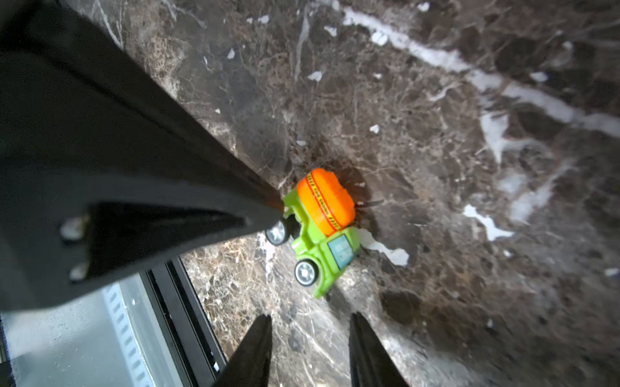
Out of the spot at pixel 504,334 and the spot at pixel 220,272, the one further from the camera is the spot at pixel 220,272.
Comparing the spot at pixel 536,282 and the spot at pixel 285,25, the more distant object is the spot at pixel 285,25.
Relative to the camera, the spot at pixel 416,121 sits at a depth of 0.102 metres.
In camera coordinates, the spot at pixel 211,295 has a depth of 0.164 metres.
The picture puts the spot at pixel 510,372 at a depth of 0.089 metres.
